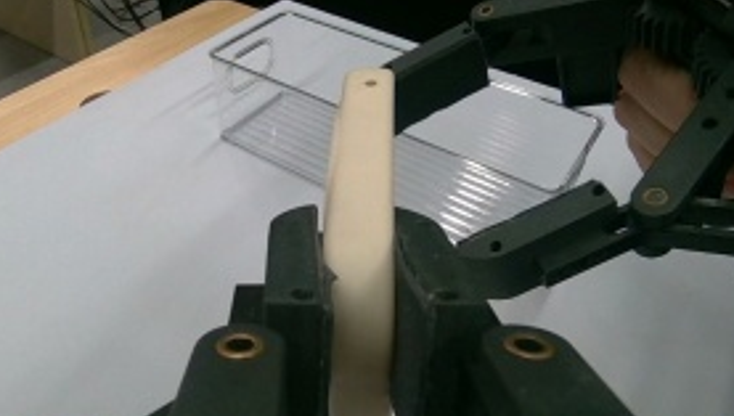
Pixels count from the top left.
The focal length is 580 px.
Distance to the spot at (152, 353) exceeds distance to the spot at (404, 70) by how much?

Roughly 10.5 centimeters

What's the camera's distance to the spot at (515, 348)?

Roughly 6.6 centimeters

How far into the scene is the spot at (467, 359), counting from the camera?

Roughly 6.8 centimeters

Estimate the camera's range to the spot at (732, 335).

Roughly 35.8 centimeters

